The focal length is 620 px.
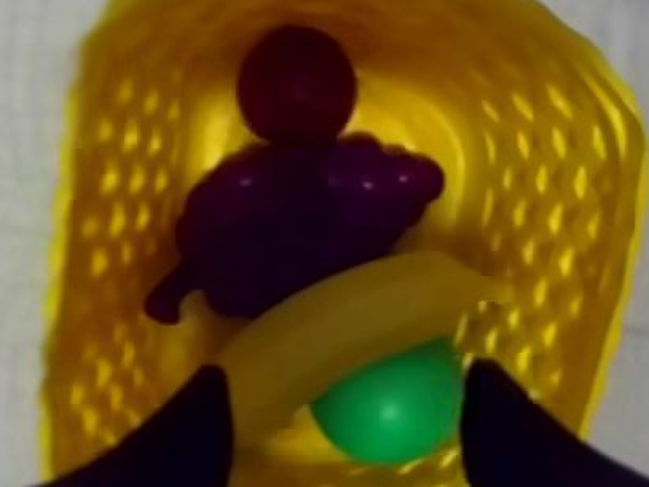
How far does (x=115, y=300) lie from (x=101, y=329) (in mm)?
11

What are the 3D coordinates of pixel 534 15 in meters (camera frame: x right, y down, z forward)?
(0.061, -0.067, 0.165)

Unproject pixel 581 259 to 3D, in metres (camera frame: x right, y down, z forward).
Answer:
(0.093, 0.006, 0.211)

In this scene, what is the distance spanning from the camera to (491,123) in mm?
249

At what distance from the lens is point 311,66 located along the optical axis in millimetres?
217

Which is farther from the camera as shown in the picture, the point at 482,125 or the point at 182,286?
the point at 482,125

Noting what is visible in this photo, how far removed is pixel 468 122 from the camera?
25.8 centimetres

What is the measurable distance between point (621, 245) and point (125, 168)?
0.161 m

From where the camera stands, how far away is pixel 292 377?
206 mm

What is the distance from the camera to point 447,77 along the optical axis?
24.2 centimetres

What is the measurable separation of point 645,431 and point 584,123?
0.209 metres

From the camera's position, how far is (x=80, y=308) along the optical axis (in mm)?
173

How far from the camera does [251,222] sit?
0.224 meters

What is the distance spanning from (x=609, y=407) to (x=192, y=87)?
26.3 centimetres

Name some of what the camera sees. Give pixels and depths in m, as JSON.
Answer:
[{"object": "banana", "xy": [361, 320], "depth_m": 0.207}, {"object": "small red fruit", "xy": [295, 85], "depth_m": 0.218}, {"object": "green pear", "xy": [393, 409], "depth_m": 0.232}]

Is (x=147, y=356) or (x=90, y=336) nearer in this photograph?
(x=90, y=336)

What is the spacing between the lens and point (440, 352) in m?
0.247
